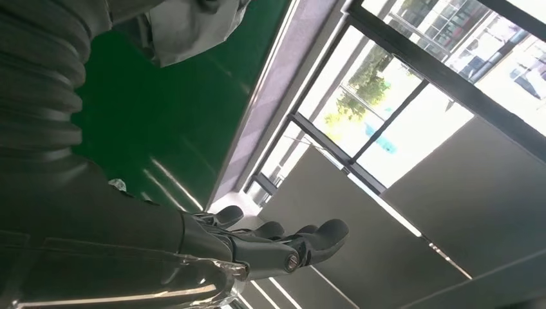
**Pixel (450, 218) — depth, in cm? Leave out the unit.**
208

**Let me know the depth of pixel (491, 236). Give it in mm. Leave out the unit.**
1950

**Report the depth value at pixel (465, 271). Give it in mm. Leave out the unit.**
2140

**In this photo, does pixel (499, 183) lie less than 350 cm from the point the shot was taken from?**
yes

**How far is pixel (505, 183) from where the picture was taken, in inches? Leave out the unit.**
71

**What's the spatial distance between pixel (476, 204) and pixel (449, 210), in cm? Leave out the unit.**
18

